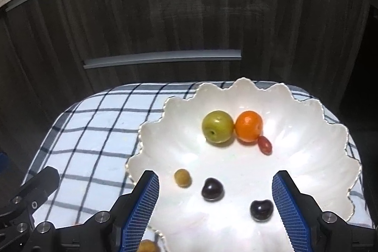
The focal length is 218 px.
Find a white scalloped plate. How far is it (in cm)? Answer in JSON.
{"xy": [324, 175], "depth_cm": 25.6}
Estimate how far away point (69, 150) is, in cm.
32.6
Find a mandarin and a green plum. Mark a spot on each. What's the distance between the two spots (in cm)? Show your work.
Mandarin: pixel (249, 126), depth ≈ 30.8 cm
Green plum: pixel (218, 126), depth ≈ 30.6 cm
Offset across the image ≈ 4.4 cm
Depth offset = 30.8 - 30.6 = 0.2 cm
Straight-line distance = √(offset across the image² + depth offset²) = √(4.4² + 0.2²) = 4.4 cm
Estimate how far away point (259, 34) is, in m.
0.622
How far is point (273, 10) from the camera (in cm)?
56.3
